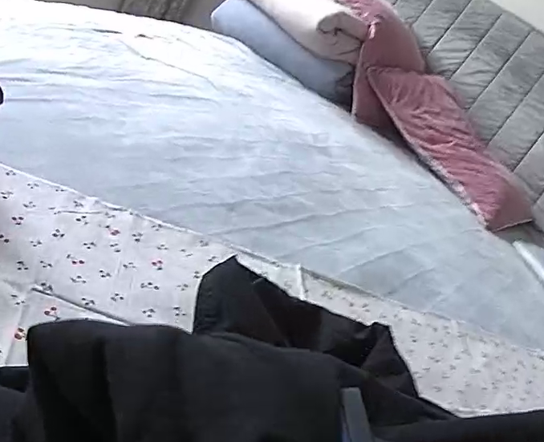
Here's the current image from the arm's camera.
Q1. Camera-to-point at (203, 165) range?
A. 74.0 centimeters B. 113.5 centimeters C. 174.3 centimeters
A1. A. 74.0 centimeters

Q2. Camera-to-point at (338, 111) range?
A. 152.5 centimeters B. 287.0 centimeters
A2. A. 152.5 centimeters

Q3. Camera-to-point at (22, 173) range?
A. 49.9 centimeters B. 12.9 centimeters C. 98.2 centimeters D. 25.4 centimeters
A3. A. 49.9 centimeters

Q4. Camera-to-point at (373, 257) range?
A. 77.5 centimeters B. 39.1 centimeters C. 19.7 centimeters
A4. A. 77.5 centimeters

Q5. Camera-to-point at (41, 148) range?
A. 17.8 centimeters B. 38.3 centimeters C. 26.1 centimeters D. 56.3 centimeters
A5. D. 56.3 centimeters

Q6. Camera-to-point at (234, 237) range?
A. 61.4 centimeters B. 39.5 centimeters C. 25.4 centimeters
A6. A. 61.4 centimeters

